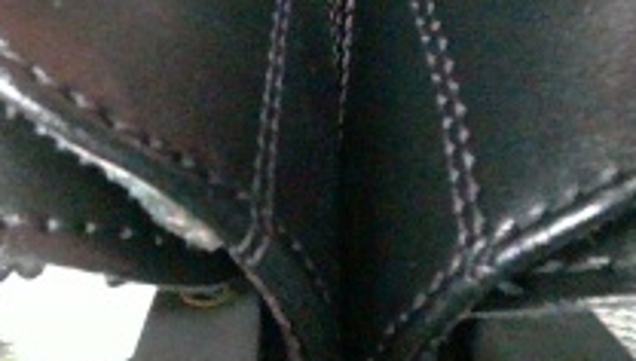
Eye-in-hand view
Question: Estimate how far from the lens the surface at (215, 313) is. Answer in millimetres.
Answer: The depth is 72 mm.

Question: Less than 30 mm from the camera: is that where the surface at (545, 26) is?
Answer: no

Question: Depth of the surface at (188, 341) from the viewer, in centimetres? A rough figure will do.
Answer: Roughly 7 cm from the viewpoint.

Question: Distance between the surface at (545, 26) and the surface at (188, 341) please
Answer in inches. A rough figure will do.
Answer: About 2 in.

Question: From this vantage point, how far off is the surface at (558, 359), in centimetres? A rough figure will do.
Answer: About 7 cm from the camera.

